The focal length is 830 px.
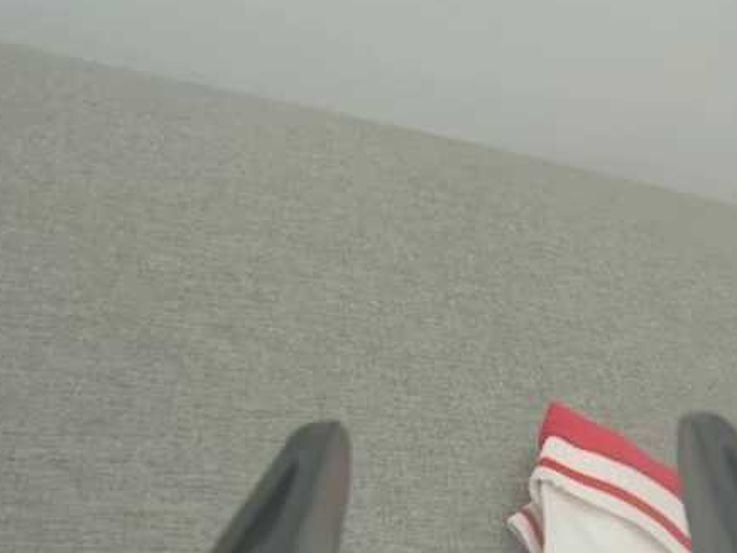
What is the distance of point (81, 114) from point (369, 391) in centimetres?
20.1

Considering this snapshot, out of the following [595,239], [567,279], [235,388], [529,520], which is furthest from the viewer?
[595,239]

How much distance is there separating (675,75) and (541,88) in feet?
0.348

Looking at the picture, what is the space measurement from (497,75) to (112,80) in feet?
0.963

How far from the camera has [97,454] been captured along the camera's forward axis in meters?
0.229

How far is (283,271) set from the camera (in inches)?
12.34

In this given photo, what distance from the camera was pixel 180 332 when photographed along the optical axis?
0.274 meters

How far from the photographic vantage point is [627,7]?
0.605 m

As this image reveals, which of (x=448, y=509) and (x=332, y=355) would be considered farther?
(x=332, y=355)

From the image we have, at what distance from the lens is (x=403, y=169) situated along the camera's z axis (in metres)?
0.416

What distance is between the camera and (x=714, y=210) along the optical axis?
0.472 m

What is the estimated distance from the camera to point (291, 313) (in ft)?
0.960

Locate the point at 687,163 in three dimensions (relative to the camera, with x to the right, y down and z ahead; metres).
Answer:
(0.263, -0.098, 0.667)

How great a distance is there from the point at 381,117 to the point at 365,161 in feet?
0.800

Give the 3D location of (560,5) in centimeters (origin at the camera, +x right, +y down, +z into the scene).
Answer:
(13.8, -19.5, 60.4)

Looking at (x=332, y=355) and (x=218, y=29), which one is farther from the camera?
(x=218, y=29)

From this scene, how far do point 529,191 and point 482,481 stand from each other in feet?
0.722

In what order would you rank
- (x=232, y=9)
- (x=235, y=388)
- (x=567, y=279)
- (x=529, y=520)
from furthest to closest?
1. (x=232, y=9)
2. (x=567, y=279)
3. (x=235, y=388)
4. (x=529, y=520)

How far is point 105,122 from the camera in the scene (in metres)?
0.391

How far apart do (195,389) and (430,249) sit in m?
0.130

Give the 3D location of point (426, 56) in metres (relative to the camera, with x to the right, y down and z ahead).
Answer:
(0.044, -0.158, 0.624)

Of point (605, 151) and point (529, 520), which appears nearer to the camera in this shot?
point (529, 520)

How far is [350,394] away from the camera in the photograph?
264 millimetres
